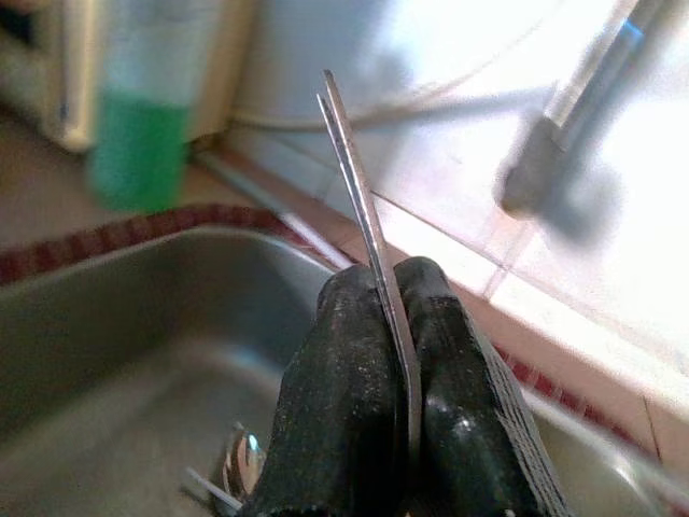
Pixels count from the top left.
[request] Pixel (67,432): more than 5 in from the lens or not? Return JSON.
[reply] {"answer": true}
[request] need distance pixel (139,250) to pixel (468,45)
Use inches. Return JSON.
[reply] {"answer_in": 11.5}
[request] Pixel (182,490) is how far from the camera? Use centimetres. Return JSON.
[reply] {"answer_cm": 31.1}
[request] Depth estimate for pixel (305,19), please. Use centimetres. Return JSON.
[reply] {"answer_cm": 38.8}
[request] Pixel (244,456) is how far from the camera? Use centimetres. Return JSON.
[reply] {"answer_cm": 33.6}
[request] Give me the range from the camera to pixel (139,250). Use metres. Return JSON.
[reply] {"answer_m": 0.299}
